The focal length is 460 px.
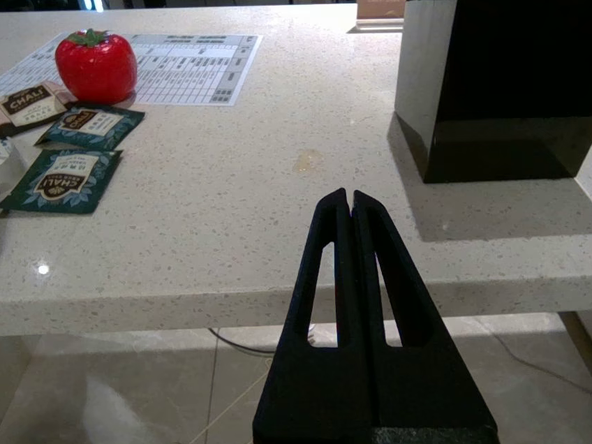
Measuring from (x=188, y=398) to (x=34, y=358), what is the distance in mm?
451

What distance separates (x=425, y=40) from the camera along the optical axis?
33.2cm

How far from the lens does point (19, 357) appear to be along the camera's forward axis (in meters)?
1.170

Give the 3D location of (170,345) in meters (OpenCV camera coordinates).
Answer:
(-0.337, 0.335, 1.235)

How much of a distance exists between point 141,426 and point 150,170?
3.074 ft

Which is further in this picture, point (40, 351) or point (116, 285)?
point (40, 351)

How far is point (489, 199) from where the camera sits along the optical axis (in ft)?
1.152

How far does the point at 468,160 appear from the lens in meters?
0.347

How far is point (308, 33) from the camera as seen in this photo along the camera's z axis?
0.630m

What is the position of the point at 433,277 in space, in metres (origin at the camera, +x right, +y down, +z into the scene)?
(0.089, 0.036, 0.291)

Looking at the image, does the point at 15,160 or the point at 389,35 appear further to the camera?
the point at 389,35

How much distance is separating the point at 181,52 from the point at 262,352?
86.2cm

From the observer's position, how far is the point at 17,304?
0.269 metres

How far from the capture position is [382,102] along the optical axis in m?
0.471

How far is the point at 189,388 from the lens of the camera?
1142 millimetres

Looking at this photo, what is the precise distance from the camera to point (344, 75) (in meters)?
0.523

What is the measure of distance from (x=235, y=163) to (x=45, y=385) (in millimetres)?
1100

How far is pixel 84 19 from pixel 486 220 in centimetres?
64.8

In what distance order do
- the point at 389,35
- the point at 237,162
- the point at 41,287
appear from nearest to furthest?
1. the point at 41,287
2. the point at 237,162
3. the point at 389,35

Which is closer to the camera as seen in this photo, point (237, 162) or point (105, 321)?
point (105, 321)

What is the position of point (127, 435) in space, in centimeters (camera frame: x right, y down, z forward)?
(-40.2, 51.2, 108.8)

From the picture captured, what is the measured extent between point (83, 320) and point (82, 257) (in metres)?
0.042

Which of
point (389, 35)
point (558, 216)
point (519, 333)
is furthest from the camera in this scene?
point (519, 333)
